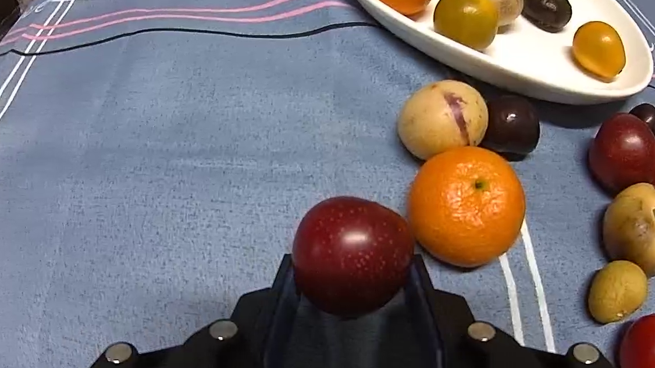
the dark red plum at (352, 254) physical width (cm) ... 3.5
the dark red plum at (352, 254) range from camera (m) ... 0.098
